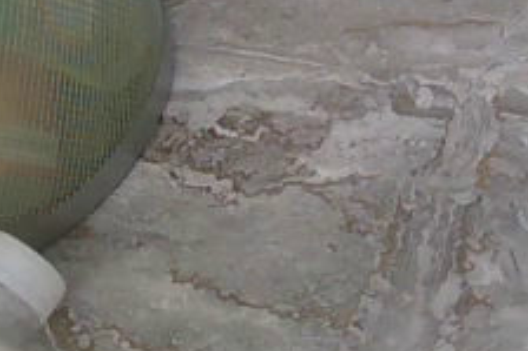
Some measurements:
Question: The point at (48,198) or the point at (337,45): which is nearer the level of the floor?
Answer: The point at (337,45)

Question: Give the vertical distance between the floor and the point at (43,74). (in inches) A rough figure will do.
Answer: 3 in

